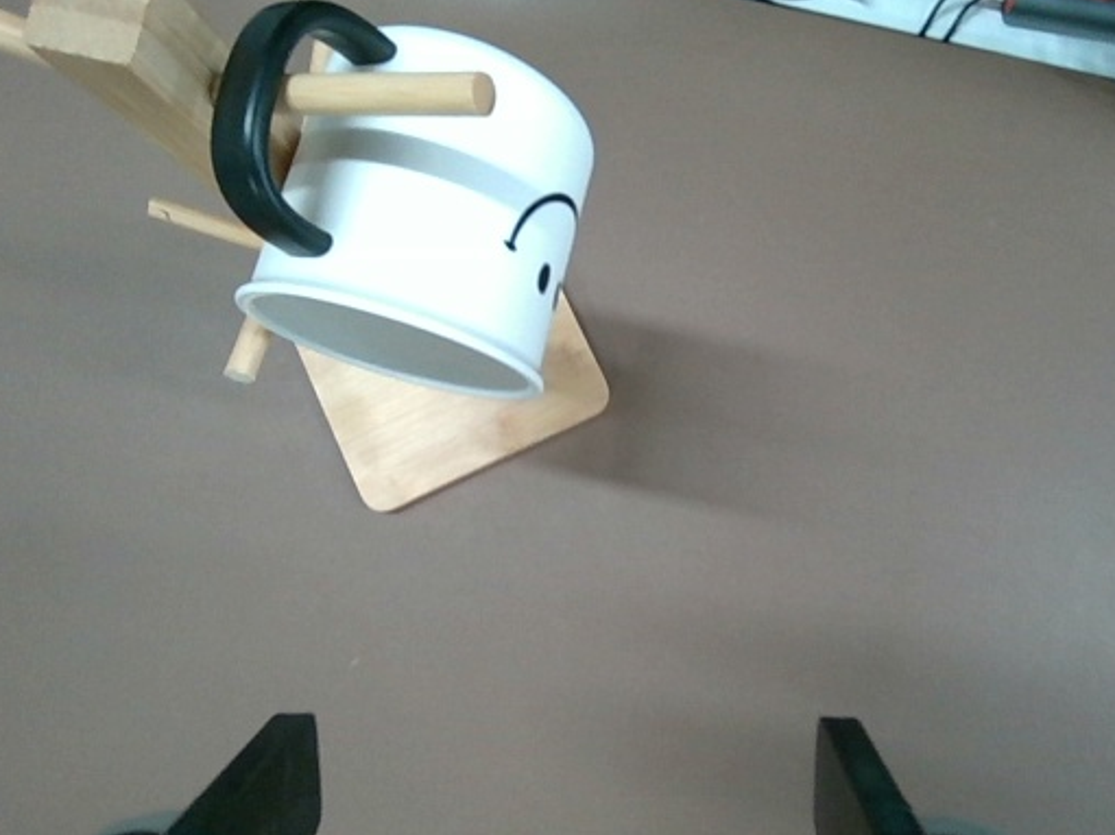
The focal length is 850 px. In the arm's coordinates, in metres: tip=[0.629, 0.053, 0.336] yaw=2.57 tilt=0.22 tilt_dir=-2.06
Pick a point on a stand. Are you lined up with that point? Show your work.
Stand: at (448, 434)
Spot straight below the gripper: (617, 626)
Gap right in the image ≈ -0.099 m
Gap up in the image ≈ 0.116 m
Image right, in the arm's axes = (cos(yaw), sin(yaw)) = (cos(2.57), sin(2.57)) = (-0.841, 0.541)
Image up, in the arm's axes = (-sin(yaw), cos(yaw)) = (-0.541, -0.841)
Move = gap right × image right + gap up × image up = -0.099 × (-0.841, 0.541) + 0.116 × (-0.541, -0.841) = (0.021, -0.151) m
Target = tip + move = (0.629, 0.053) + (0.021, -0.151) = (0.650, -0.098) m
Distance to move = √(0.021² + (-0.151)²) = 0.152 m
Lined up (within 0.02 m)? 0.152 ≥ 0.02, so no
